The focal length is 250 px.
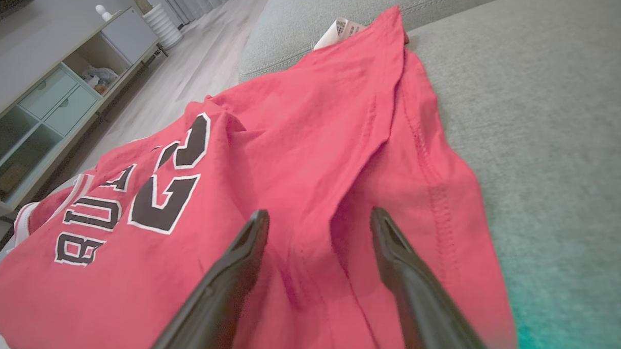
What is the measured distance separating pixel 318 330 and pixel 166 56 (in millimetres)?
3133

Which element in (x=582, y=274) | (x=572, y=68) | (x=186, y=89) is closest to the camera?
(x=582, y=274)

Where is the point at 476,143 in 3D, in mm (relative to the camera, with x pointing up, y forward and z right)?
(14, 109, 72)

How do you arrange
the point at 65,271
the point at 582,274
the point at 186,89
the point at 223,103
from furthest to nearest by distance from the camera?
the point at 186,89 > the point at 223,103 > the point at 65,271 > the point at 582,274

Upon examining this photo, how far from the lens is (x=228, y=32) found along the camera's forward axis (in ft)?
6.942

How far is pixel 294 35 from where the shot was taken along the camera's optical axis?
0.409 metres

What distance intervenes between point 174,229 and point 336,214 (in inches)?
3.76

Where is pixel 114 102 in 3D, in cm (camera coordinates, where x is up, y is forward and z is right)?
(66.4, 237.4, -180.9)

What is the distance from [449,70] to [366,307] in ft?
0.457

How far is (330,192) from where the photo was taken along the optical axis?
0.381ft

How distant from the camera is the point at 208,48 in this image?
208.9cm

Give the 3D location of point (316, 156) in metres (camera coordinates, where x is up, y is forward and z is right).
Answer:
(0.010, 0.142, 0.003)

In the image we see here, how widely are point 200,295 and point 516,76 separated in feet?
0.548

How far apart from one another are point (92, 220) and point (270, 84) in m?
0.184

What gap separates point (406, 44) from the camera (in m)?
0.194

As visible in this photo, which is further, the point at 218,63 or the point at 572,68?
the point at 218,63

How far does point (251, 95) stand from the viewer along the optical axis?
235 millimetres

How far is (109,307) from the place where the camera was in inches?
5.00

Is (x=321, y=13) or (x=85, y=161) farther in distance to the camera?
(x=85, y=161)

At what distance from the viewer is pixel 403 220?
0.331 ft

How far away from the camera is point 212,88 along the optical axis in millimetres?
1472

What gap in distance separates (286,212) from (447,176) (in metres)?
0.074

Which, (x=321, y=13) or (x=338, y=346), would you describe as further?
(x=321, y=13)
